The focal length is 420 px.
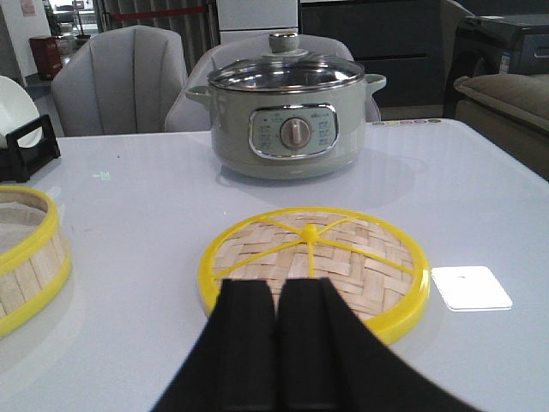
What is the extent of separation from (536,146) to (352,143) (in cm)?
89.9

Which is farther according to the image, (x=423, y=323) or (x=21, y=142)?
(x=21, y=142)

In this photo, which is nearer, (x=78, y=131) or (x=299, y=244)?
(x=299, y=244)

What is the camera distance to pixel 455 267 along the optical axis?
42.8 centimetres

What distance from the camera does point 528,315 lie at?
36.4cm

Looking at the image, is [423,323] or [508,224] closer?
[423,323]

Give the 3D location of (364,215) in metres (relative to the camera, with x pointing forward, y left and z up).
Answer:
(0.492, -0.109, -0.022)

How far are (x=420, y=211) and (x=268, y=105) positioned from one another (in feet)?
0.785

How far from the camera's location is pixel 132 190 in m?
0.635

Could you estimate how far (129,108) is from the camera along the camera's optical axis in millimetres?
1564

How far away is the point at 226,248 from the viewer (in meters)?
0.435

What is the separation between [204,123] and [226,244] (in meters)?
0.593

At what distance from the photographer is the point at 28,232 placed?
47.2 cm

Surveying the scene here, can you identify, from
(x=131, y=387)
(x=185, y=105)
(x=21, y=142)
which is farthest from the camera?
(x=185, y=105)

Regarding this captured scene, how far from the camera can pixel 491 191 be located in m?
0.575

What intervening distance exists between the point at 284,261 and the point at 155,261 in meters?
0.158

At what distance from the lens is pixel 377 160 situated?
692mm

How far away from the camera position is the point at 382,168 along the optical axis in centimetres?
66.2

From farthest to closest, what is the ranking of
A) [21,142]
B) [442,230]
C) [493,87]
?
[493,87]
[21,142]
[442,230]

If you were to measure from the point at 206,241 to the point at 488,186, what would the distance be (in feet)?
1.293

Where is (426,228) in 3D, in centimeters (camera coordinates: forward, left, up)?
(49.7, -18.2, -3.8)

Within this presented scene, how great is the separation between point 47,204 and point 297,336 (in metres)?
0.437

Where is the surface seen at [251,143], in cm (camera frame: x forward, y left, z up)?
(58.0, 2.7, 7.2)
